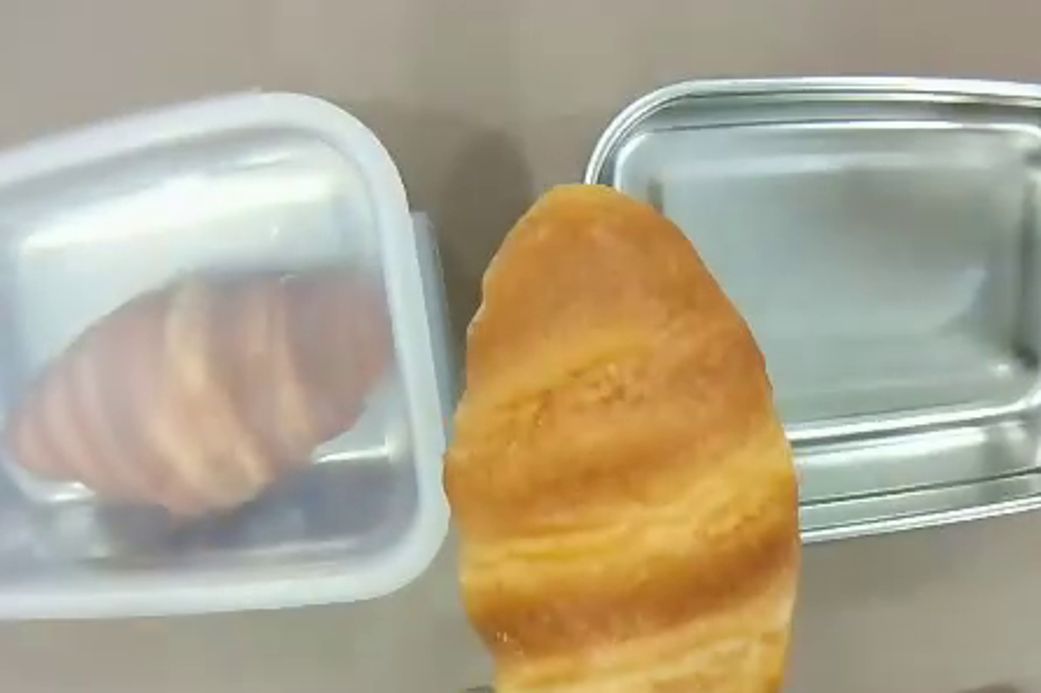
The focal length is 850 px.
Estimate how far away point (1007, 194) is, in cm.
26.1
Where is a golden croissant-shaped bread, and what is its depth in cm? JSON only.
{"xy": [619, 465], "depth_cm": 9.8}
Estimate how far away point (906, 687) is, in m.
0.34
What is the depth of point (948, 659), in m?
0.33
